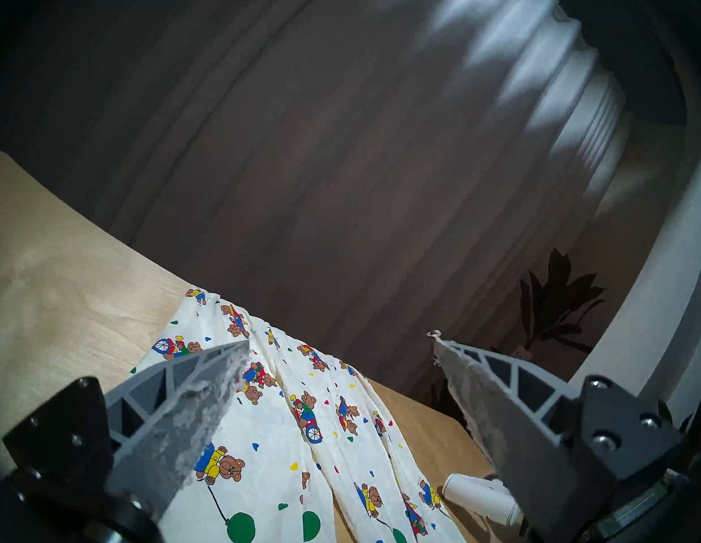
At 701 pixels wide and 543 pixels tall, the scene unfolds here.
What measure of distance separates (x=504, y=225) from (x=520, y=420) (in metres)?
1.442

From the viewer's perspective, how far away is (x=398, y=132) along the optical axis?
108.0 cm

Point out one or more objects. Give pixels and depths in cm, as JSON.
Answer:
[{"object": "pants", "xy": [297, 441], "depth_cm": 29.8}]

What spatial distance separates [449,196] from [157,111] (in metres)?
1.174

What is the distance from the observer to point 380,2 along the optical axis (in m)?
0.907

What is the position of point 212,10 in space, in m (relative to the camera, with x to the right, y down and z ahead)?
(-0.473, -0.898, 0.743)

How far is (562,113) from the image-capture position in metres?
1.232

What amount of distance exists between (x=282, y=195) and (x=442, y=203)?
68.4 centimetres

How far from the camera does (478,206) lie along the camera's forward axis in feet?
4.055

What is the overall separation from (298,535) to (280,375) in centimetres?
20.6

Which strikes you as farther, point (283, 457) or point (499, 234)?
point (499, 234)

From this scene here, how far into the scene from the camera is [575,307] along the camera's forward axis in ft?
3.639

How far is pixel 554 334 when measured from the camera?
1.167m

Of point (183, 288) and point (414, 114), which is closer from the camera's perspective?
point (183, 288)

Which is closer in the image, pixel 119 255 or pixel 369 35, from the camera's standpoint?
pixel 119 255

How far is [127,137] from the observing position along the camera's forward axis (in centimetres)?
80.2

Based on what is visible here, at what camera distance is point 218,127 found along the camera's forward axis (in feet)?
2.935

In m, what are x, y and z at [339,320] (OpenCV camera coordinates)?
(-0.049, 0.222, 1.241)
